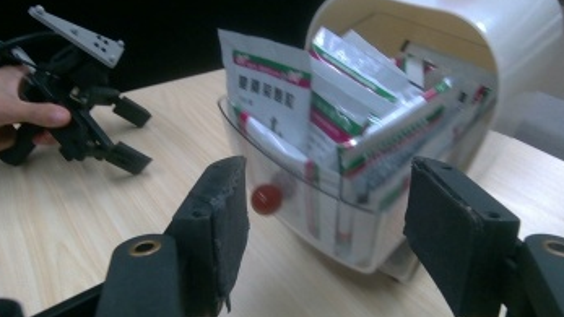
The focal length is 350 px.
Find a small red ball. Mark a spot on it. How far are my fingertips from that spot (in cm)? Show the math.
Where the fingertips would meet: at (323, 178), depth: about 11.2 cm
Small red ball: at (265, 199), depth: about 18.5 cm
Forward = object depth - fingertip depth = 18.5 - 11.2 = 7.3 cm
Right of the fingertips: about -2.4 cm
Down from the fingertips: about 1.5 cm
Distance = sqrt(forward^2 + right^2 + down^2) = sqrt(7.3^2 + (-2.4)^2 + 1.5^2) = 7.8 cm
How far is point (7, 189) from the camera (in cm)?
33.8
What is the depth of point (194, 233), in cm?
7.0
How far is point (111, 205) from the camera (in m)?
0.334
